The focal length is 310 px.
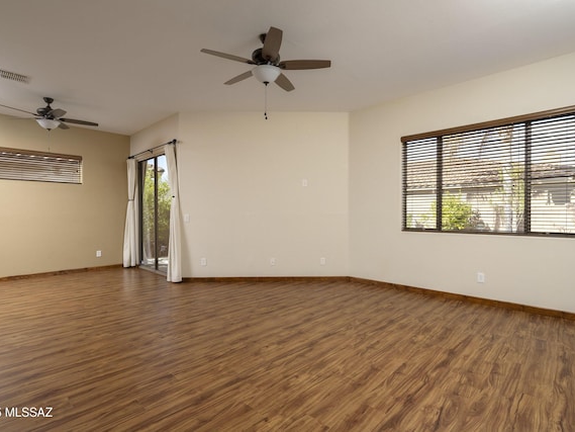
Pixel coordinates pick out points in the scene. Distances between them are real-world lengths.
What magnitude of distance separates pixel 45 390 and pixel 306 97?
177 inches

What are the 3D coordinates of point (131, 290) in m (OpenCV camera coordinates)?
(-2.47, 1.19, 4.94)

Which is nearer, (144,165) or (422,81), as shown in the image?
(422,81)

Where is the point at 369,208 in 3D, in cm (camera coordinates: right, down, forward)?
(141, -12, 536)

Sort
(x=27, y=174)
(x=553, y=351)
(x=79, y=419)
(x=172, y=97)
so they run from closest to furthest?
1. (x=79, y=419)
2. (x=553, y=351)
3. (x=172, y=97)
4. (x=27, y=174)

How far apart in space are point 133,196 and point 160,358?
5278 mm

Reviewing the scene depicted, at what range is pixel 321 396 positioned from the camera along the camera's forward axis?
2.06 m

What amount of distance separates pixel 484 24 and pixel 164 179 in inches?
225

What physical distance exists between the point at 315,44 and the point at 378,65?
3.14 feet

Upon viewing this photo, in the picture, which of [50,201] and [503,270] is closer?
[503,270]

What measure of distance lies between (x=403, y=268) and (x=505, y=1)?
352 centimetres

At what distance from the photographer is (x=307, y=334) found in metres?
3.12

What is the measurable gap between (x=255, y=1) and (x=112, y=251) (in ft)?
20.8

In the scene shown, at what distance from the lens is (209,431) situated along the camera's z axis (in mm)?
1721

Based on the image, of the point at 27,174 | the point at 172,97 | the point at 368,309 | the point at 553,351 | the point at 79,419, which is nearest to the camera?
the point at 79,419

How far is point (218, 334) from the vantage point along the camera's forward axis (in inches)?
122

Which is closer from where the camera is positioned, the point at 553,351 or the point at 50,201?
the point at 553,351

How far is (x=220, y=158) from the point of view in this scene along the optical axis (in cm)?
562

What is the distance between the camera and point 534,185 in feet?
12.5

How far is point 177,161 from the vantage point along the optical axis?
5655 millimetres

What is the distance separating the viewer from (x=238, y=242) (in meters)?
5.63

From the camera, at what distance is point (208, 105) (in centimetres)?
527

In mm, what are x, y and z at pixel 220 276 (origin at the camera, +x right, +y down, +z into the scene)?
(-1207, 1096, 5623)
